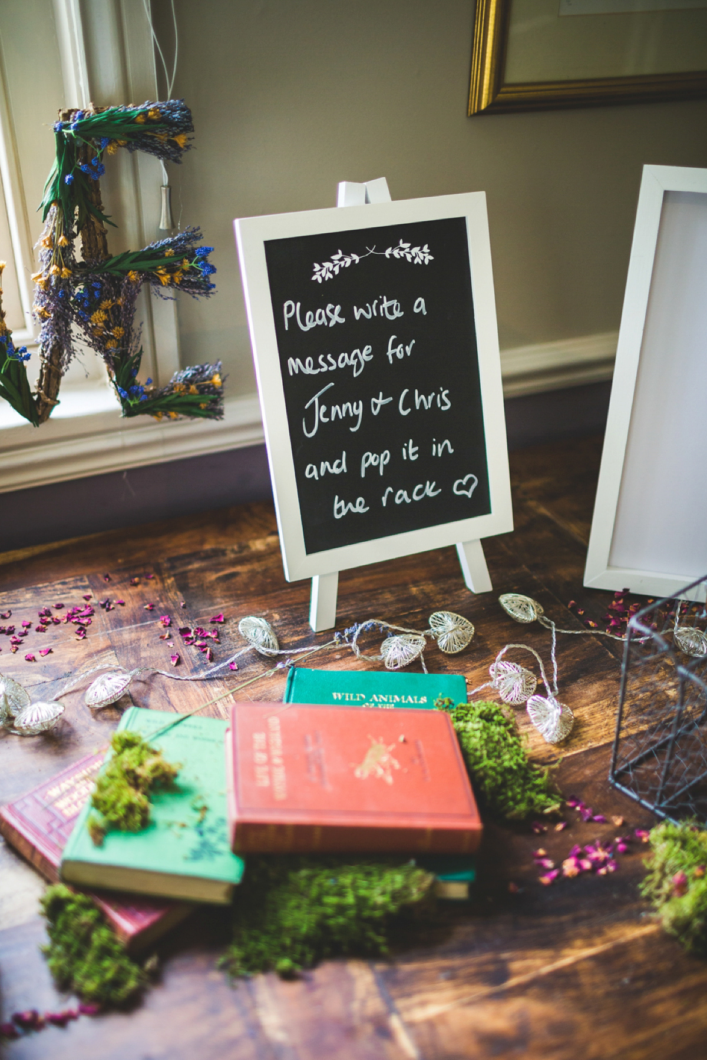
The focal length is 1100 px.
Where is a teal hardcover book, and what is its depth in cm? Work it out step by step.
Pixel: (172, 824)
Edge pixels: (136, 891), (214, 718)
Size in the image = √((214 - 136)² + (891 - 718)²) = 190 px
Actual size ≈ 13.4 cm
Distance from the camera = focal length × actual size / size in the image = 1100 × 13.4 / 190 = 77.6 cm
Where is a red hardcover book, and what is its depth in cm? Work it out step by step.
Pixel: (347, 781)
Edge pixels: (228, 768), (472, 794)
Size in the image = √((472 - 228)² + (794 - 768)²) = 245 px
Actual size ≈ 17.7 cm
Distance from the camera = focal length × actual size / size in the image = 1100 × 17.7 / 245 = 79.5 cm
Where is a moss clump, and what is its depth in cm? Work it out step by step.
Pixel: (319, 911)
Edge pixels: (234, 932), (433, 881)
Size in the image = √((433 - 234)² + (932 - 881)²) = 205 px
Actual size ≈ 14.2 cm
Distance from the camera = focal length × actual size / size in the image = 1100 × 14.2 / 205 = 76.2 cm
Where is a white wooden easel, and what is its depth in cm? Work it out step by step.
Pixel: (465, 549)
Edge pixels: (332, 629), (370, 180)
Size in the image = √((370 - 332)² + (629 - 180)²) = 451 px
Actual size ≈ 42.7 cm
Distance from the camera = focal length × actual size / size in the image = 1100 × 42.7 / 451 = 104.1 cm
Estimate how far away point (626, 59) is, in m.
1.179
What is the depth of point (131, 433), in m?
1.148
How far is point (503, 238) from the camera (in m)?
1.243
